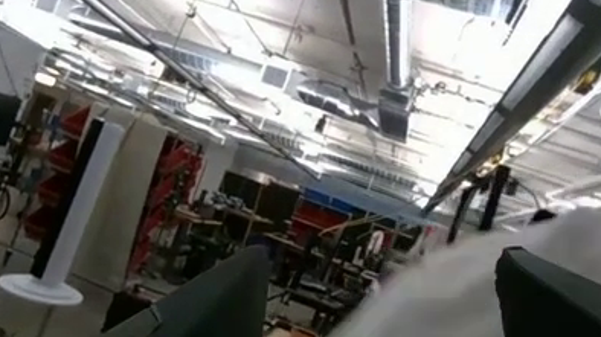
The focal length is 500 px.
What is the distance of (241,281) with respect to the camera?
0.09 meters

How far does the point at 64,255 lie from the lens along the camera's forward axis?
276.5 cm

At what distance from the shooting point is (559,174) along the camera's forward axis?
5.02m

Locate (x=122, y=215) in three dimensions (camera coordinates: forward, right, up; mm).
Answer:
(4733, -1641, -443)

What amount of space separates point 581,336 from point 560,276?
0.01m

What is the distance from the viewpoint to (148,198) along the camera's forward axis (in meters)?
4.83

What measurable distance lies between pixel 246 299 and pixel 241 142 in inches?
230.20

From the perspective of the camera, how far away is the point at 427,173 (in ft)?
18.00

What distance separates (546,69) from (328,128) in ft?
12.82

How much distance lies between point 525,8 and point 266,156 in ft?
12.72

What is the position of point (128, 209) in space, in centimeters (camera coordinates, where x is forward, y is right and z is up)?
(473.9, -158.6, -38.7)

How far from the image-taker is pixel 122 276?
4.70 metres

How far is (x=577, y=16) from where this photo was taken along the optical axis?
1.61 metres

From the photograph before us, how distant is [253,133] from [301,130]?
556 millimetres

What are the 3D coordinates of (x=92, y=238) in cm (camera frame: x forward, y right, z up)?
(471.4, -191.3, -65.3)

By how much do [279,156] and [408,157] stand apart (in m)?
1.49

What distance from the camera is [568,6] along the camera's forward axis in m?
1.66

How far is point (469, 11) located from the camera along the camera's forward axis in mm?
2543
